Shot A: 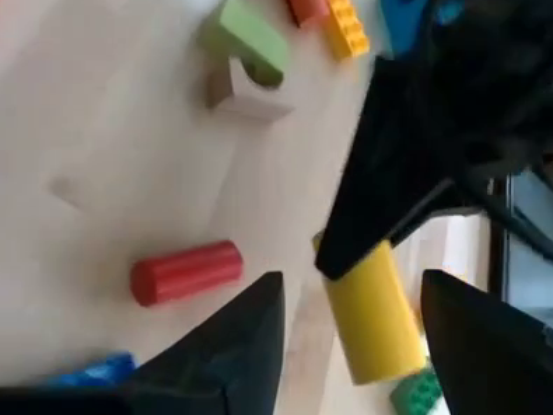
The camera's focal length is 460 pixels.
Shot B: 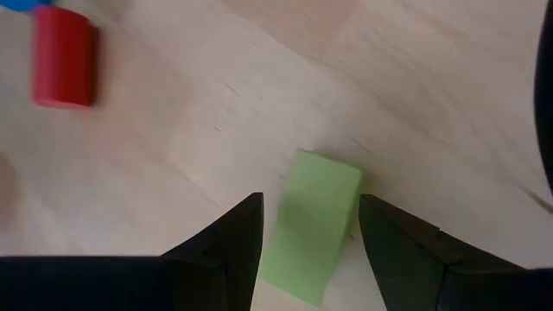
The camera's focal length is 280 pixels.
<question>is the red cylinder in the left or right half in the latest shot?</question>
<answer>left</answer>
